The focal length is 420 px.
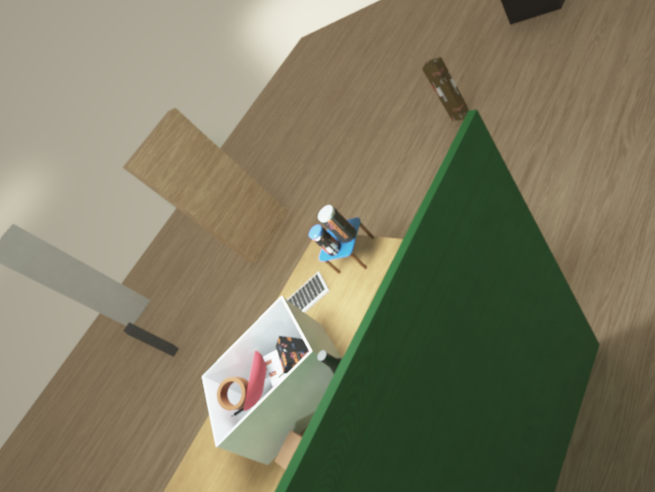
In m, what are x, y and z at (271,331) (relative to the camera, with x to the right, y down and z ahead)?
(-0.201, 0.306, 1.490)

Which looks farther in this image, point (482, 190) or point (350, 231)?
point (350, 231)

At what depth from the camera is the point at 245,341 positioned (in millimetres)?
1466

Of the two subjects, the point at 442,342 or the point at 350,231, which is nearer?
the point at 442,342

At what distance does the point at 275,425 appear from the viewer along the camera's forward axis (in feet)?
4.197

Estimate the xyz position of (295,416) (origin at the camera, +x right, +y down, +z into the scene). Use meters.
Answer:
(-0.099, 0.532, 1.296)

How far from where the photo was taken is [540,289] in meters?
1.138

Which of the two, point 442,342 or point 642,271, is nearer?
point 442,342

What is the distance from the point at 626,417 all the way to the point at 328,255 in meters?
1.142

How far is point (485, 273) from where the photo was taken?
3.075 ft

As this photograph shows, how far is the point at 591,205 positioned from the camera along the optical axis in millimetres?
1861

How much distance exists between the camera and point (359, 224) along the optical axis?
158.6 cm

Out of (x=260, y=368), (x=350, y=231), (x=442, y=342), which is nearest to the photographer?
(x=442, y=342)

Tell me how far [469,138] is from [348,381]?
1.757 ft

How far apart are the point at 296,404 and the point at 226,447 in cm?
23.4

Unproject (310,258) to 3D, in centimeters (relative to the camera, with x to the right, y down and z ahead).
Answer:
(-7.4, 5.7, 185.5)

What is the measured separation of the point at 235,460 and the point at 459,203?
118.5 centimetres

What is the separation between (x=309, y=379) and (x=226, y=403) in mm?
303

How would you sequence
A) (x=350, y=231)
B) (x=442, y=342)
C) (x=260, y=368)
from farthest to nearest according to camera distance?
(x=350, y=231)
(x=260, y=368)
(x=442, y=342)

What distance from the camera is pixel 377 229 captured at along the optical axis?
2.702 meters

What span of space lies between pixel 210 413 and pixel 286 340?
32.3 cm

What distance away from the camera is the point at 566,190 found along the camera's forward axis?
1.986 metres

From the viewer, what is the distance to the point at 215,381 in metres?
1.492
